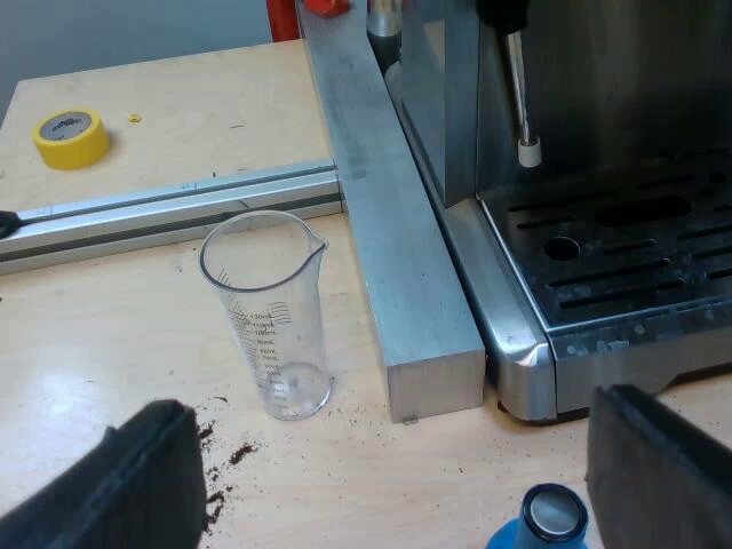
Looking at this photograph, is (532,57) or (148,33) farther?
(148,33)

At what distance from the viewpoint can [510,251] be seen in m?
0.385

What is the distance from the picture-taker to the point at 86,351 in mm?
434

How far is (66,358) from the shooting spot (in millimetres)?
430

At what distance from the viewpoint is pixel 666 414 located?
0.102 m

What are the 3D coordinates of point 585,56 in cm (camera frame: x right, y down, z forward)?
(11.2, -12.6, 37.5)

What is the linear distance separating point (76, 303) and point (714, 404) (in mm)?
393

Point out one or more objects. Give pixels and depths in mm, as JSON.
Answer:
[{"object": "espresso machine", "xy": [595, 263], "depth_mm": 374}, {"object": "table", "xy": [343, 492], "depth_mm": 354}]

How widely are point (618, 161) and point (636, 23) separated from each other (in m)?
0.087

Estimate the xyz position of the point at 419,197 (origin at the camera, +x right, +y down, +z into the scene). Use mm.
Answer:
(27, -59, 433)

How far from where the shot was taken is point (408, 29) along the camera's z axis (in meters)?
0.448

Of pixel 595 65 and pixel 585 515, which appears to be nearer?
pixel 585 515

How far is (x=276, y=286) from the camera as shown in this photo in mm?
299

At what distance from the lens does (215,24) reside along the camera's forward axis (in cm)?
76.4

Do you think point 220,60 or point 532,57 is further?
point 220,60

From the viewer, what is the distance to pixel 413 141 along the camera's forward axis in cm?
48.0

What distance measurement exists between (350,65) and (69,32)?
0.373 meters

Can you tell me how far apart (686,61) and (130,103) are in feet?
1.543
